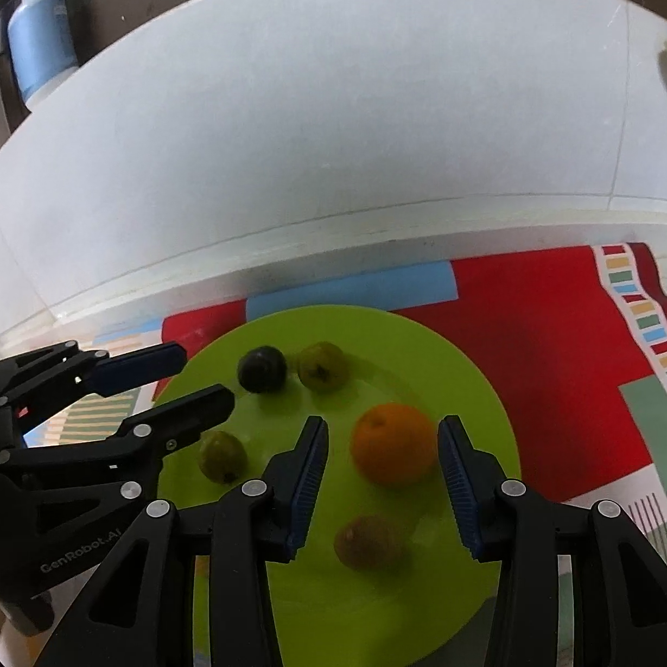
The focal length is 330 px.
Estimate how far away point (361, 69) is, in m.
0.154
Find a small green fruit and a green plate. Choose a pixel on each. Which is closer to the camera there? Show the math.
Small green fruit: pixel (322, 369), depth: about 18.2 cm
Green plate: pixel (337, 614), depth: about 10.8 cm
Compare the depths: 10.8 < 18.2
Closer to the camera: green plate
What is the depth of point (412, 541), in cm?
13.0
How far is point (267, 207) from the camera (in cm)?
21.6
